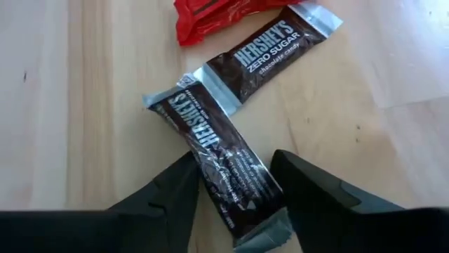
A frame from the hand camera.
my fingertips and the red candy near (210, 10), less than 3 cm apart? no
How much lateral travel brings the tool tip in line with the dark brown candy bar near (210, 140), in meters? left 0.015 m
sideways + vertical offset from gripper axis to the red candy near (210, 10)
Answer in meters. left 0.017 m, up 0.069 m
